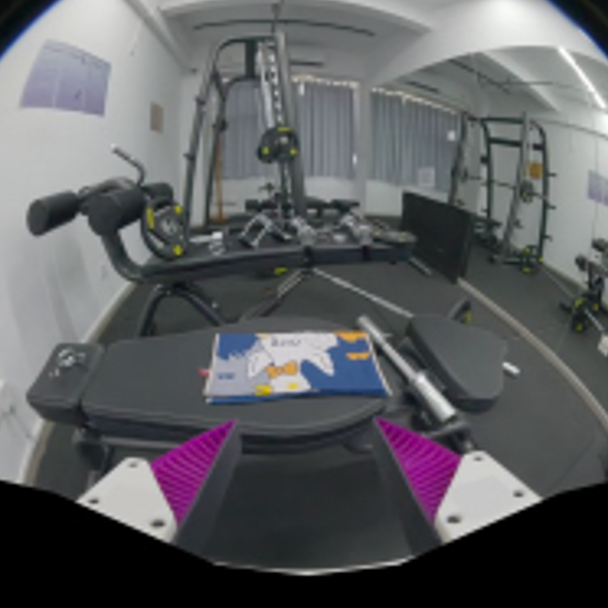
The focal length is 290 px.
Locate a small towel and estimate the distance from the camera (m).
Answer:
(292,361), 0.603 m

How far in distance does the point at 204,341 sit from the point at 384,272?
2267mm

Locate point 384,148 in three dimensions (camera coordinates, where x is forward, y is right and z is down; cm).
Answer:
(469.4, 149.6, -295.4)

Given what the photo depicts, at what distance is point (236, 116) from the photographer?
3971 millimetres

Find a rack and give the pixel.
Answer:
(505, 181)

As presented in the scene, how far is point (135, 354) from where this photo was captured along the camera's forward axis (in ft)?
2.002

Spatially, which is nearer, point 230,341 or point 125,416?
point 125,416

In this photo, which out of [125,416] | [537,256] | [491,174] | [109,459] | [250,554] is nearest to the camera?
[125,416]

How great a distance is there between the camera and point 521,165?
2.662 m

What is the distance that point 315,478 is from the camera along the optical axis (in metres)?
0.913

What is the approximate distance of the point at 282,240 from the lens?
118.4cm

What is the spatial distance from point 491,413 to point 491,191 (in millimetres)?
4964

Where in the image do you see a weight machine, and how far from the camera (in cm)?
(276, 145), 205.3 cm

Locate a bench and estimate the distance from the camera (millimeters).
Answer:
(227, 263), 1036 millimeters

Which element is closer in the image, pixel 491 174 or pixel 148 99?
pixel 148 99

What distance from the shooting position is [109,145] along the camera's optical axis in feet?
4.802

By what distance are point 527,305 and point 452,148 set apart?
4.332 m

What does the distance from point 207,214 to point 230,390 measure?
3.699m

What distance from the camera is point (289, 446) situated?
46.4cm

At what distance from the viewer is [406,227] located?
3316mm

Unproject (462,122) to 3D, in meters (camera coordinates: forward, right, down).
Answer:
(3.674, 2.772, -3.255)
